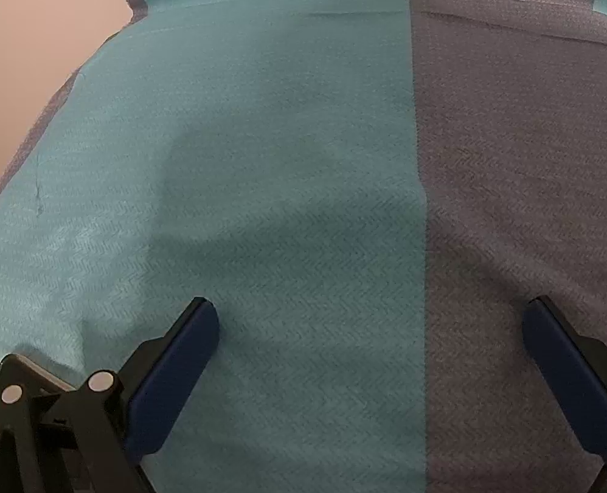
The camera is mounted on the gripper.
1. camera to the spot at [354, 86] distance pls
1) 10.5 centimetres
2) 41.7 centimetres
3) 16.6 centimetres
4) 26.3 centimetres
3) 16.6 centimetres
2. the depth at the spot at [283, 185]?
1) 4.2 centimetres
2) 14.2 centimetres
3) 2.3 centimetres
4) 7.7 centimetres
2) 14.2 centimetres
3. How far back from the spot at [584, 308] is the spot at [152, 175] along the optical axis?
1) 8.3 centimetres
2) 4.2 centimetres
3) 5.9 centimetres
3) 5.9 centimetres
